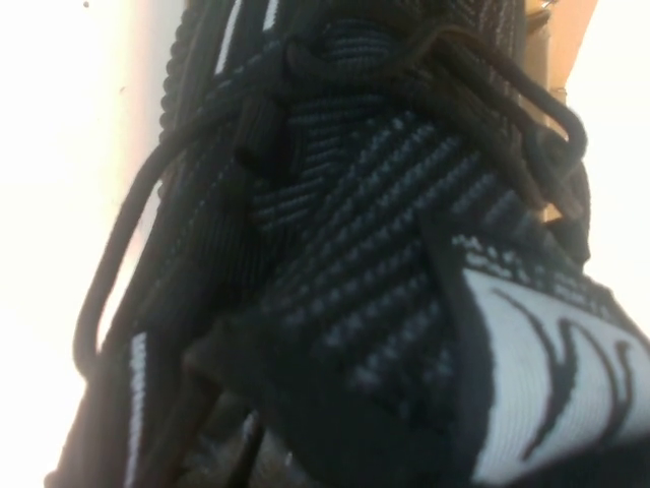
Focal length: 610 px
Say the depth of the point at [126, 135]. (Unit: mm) 354
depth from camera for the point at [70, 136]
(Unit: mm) 332
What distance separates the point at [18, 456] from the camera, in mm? 311
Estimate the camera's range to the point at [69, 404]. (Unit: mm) 329
